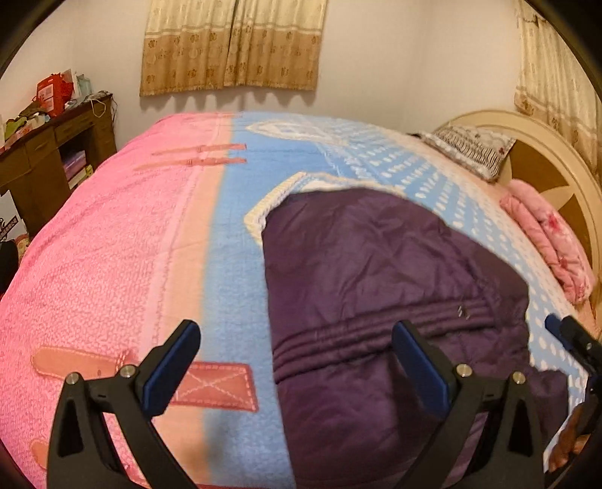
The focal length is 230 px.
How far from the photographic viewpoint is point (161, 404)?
0.201ft

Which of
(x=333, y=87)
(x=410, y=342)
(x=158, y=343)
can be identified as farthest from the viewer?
(x=333, y=87)

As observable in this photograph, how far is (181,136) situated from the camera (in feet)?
2.090

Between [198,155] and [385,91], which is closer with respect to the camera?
[198,155]

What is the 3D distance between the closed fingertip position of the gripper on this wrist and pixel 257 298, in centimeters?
12.1

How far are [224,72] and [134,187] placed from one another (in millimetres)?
1617

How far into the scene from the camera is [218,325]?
214mm

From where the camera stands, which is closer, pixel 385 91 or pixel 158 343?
pixel 158 343

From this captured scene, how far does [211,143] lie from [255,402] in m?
0.673

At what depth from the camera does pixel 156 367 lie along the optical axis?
2.66 inches

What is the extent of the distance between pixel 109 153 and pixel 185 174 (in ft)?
5.881

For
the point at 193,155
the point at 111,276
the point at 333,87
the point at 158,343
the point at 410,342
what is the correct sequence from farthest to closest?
the point at 333,87
the point at 193,155
the point at 111,276
the point at 158,343
the point at 410,342

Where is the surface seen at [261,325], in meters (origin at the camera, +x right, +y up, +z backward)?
(-0.032, -0.068, -0.222)

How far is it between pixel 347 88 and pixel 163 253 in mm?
2132

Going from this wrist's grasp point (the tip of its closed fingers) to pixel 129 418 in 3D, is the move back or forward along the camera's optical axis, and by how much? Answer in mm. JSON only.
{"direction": "back", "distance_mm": 90}

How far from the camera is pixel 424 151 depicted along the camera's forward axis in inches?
39.18

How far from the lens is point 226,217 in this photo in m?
0.338

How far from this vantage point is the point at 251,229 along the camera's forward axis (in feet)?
1.060

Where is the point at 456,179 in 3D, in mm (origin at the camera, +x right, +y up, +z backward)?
(692, 336, -750)

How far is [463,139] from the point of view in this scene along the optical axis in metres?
1.054

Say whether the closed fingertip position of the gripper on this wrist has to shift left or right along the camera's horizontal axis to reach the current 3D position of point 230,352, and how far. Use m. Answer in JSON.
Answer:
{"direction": "left", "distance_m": 0.059}

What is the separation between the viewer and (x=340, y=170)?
1.844 ft

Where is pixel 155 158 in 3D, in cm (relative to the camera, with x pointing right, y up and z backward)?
(-36.6, 26.5, -48.8)

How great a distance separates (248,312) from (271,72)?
6.351 feet

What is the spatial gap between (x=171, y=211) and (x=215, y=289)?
0.595 feet

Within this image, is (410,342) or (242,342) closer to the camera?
(410,342)

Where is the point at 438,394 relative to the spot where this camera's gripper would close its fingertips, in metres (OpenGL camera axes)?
(0.052, -0.014, 0.072)
